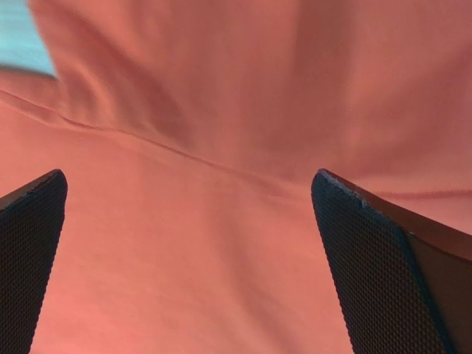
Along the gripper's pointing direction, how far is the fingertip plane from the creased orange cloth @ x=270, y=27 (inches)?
2.2
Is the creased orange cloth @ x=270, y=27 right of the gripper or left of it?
right
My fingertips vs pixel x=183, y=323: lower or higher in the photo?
higher
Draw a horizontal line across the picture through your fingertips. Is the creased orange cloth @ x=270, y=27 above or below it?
above
